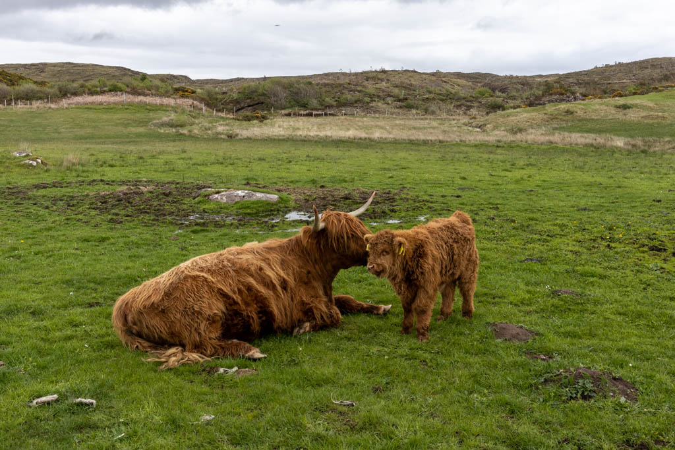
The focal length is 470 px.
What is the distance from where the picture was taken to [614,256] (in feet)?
35.0

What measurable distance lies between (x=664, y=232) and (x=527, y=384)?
9978 mm

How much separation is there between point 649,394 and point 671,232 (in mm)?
9519

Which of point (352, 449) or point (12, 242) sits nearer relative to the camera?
point (352, 449)

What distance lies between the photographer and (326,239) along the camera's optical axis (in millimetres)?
7059

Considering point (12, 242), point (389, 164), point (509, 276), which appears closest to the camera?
point (509, 276)

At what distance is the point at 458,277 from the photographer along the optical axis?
288 inches

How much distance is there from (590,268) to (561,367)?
5.15 m

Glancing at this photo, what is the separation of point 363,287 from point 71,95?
62272 millimetres

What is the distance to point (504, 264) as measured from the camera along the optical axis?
10.3m

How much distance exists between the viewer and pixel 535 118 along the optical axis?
1929 inches

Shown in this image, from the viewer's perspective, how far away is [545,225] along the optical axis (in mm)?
13828

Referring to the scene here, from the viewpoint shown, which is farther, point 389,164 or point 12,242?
point 389,164

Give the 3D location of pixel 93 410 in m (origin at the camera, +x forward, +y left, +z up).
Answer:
(4.53, 2.35, -1.78)

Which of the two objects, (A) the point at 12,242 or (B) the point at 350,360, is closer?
(B) the point at 350,360

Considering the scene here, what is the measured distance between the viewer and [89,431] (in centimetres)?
419

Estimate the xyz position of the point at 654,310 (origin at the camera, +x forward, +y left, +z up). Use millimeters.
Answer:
(7555, -5090, -1377)

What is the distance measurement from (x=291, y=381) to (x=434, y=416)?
158 cm

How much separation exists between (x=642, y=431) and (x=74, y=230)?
13.4 meters

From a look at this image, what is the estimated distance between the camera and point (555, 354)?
5895 mm

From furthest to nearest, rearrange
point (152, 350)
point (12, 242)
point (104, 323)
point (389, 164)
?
point (389, 164), point (12, 242), point (104, 323), point (152, 350)

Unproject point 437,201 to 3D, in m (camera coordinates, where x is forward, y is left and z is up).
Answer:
(17.09, -3.63, 0.84)

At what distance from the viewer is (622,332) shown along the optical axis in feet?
22.1
